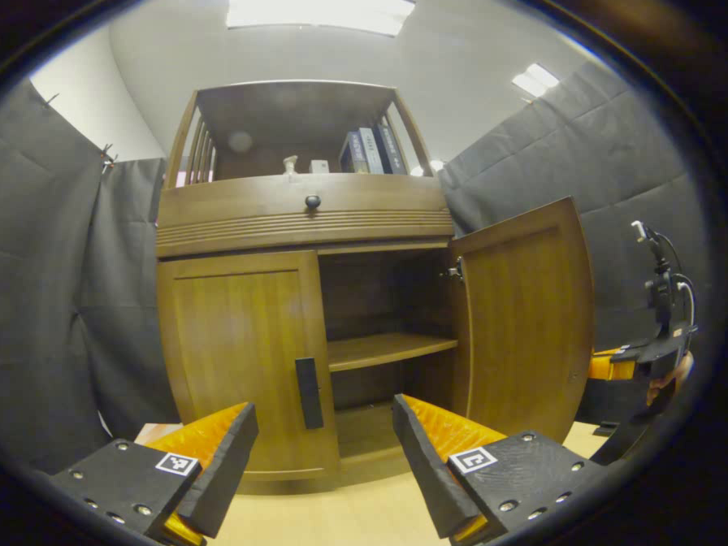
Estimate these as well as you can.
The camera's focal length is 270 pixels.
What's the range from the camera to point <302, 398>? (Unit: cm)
About 37.5 cm.
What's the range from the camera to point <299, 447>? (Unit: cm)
About 38.3 cm.
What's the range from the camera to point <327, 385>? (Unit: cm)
About 40.7 cm.
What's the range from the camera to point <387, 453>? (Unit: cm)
About 46.8 cm.
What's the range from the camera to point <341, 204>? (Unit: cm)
About 45.7 cm.
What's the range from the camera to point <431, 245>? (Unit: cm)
About 50.4 cm.
